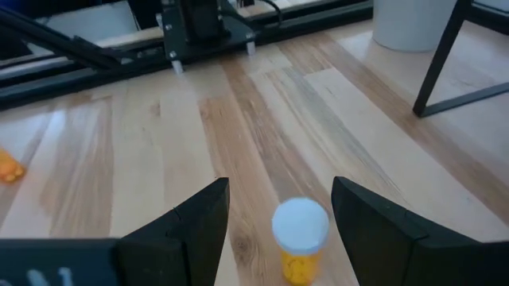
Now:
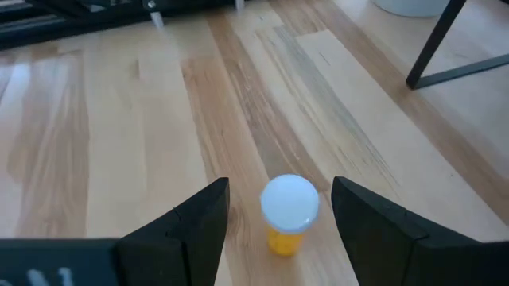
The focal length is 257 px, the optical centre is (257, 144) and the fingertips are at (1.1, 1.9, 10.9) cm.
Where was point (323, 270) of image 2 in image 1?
out of view
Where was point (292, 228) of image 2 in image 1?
[302, 248]
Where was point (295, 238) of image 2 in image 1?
[309, 264]
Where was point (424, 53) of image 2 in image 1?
[426, 82]
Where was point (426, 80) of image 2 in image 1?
[433, 108]
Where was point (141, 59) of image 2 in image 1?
[162, 101]
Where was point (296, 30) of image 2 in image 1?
[304, 70]
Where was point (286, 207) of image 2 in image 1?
[297, 227]
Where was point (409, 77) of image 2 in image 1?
[415, 106]
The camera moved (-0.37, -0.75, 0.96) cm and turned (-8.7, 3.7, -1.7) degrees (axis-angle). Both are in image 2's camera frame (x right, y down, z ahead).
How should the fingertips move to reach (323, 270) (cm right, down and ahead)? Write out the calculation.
In image 1: out of view, so can't triangulate
Depth ≈ 15.2 cm
Right of the camera = (x − centre x) × depth ÷ focal length = (323 − 257) × 15.2 ÷ 257 = 3.9 cm
Down from the camera = (y − centre y) × depth ÷ focal length = (270 − 144) × 15.2 ÷ 257 = 7.5 cm
From the fingertips = (right, down, depth) − fingertips = (3.9, 7.5, 15.2) − (1.1, 1.9, 10.9) = (2.8, 5.6, 4.3) cm
If I closed now, would that point be between the fingertips? no
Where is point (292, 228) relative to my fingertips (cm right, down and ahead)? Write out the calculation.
In image 1: (302, 248)
Lens distortion: small
With the camera's turn undone = (302, 248) rotated by (8.7, -3.7, 1.7) degrees = (281, 205)
Disparity in y = 205 − 228 = -23 px
Pixels from centre = 205 − 144 = 61 px
Depth = (focal length × move down − pixels from centre × move ahead) ÷ disparity = (257 × (-0.75) − 61 × 0.96) ÷ (-23) = (-192.75 − 58.56) ÷ (-23) = -251.31 ÷ (-23) = 10.9 cm
Right of the camera = (x − centre x) × depth ÷ focal length = (292 − 257) × 10.9 ÷ 257 = 1.5 cm
Down from the camera = (y − centre y) × depth ÷ focal length = (228 − 144) × 10.9 ÷ 257 = 3.6 cm
From the fingertips = (right, down, depth) − fingertips = (1.5, 3.6, 10.9) − (1.1, 1.9, 10.9) = (0.4, 1.7, 0.0) cm
If I closed now, would that point be between the fingertips? maybe
